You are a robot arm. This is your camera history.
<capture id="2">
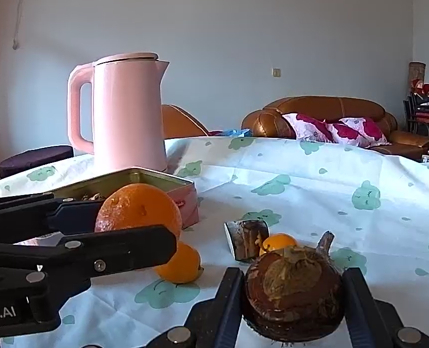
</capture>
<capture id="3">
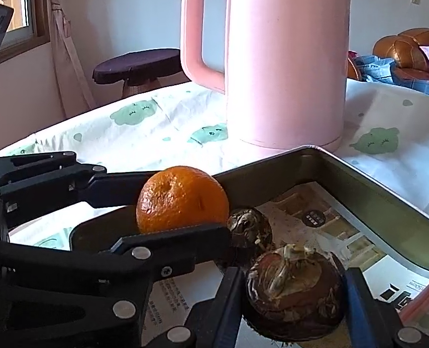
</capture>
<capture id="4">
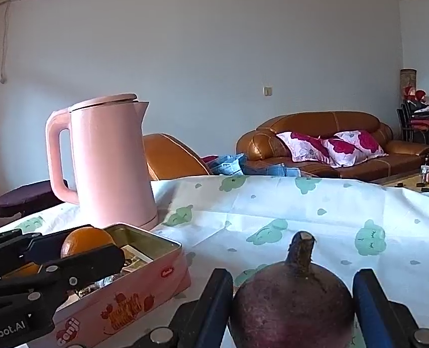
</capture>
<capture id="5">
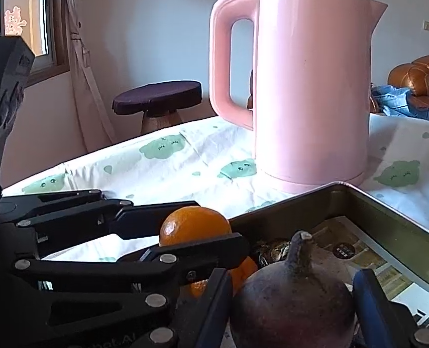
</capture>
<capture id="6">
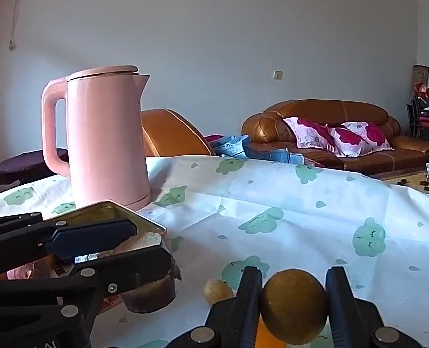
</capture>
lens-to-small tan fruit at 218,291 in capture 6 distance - 0.25 m.
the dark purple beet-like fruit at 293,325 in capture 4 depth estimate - 0.09 m.
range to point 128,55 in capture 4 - 2.47 m.
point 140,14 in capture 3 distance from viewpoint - 2.11 m.
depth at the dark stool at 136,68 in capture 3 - 1.79 m.
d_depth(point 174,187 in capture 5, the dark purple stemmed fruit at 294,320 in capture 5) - 0.28 m.
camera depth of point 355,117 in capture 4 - 3.28 m.
